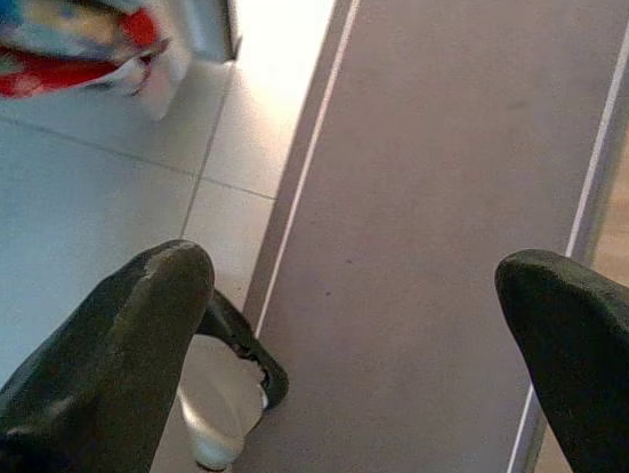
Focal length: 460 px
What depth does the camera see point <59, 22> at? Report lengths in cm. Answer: ~30 cm
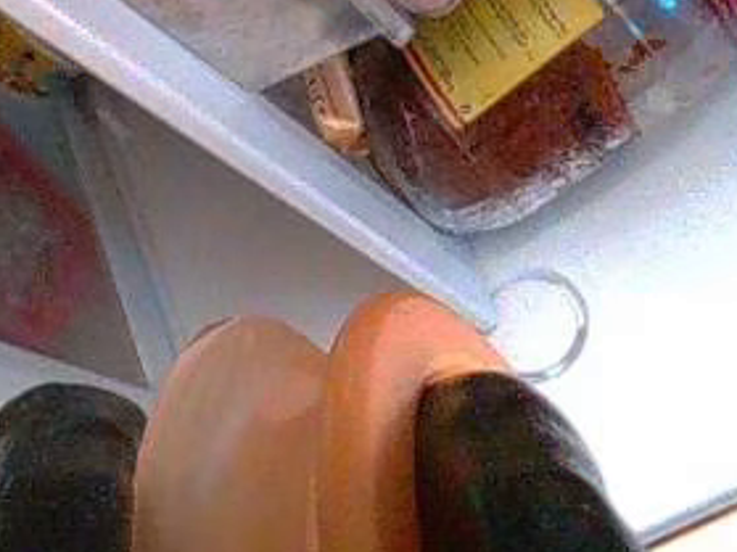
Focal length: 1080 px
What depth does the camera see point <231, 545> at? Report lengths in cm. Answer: ~8 cm
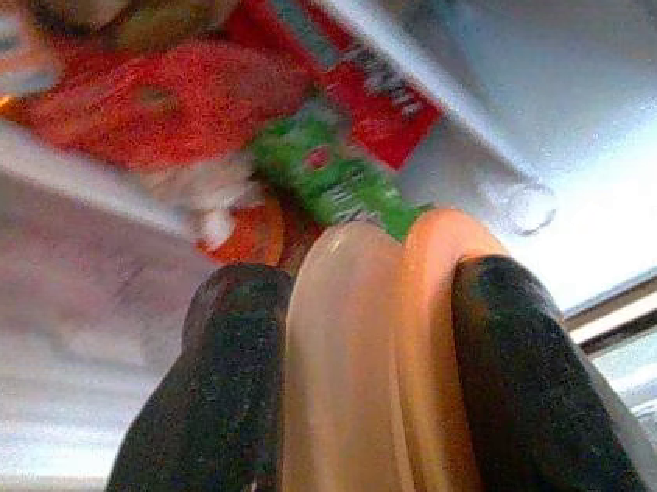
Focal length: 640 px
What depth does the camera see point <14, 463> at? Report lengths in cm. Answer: ~57 cm
